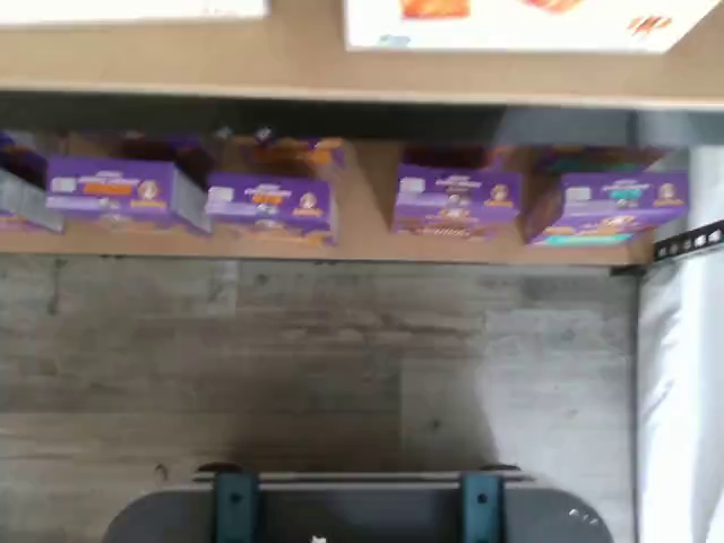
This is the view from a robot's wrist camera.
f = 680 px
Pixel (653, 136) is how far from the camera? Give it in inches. Estimated at 13.6 in.
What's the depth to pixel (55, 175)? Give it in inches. About 29.4 in from the camera.
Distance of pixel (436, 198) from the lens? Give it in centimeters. Looks like 74.3 cm.
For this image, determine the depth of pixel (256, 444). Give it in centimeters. Maybe 99.3 cm.
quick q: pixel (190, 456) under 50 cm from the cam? No
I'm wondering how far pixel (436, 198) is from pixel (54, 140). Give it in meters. That's roughly 0.539 m.
